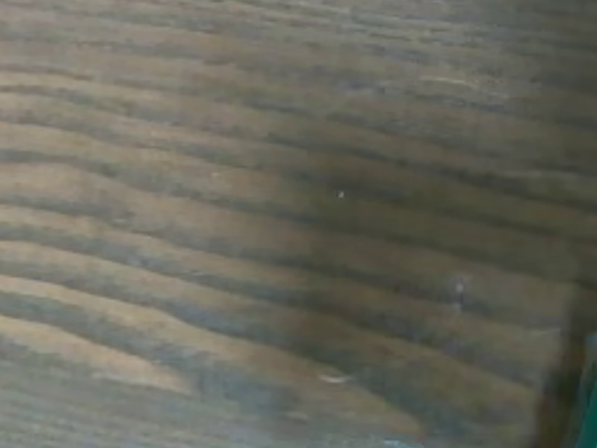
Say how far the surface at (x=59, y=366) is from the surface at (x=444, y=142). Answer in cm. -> around 11.8 centimetres
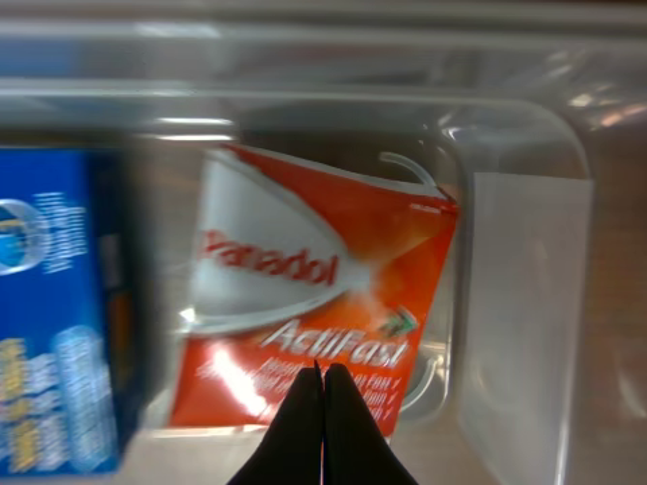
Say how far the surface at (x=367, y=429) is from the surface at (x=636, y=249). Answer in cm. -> around 15.3 centimetres
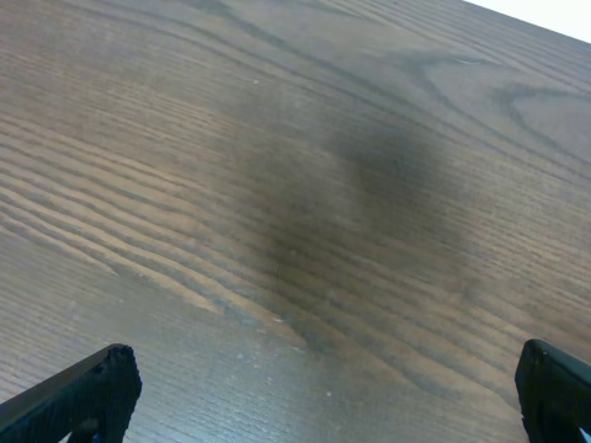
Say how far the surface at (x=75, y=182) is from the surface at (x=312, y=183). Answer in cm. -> around 17.2 centimetres
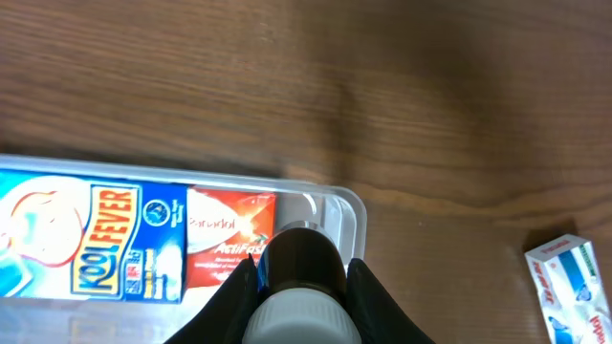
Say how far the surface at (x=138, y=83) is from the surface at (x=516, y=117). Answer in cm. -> around 35.4 centimetres
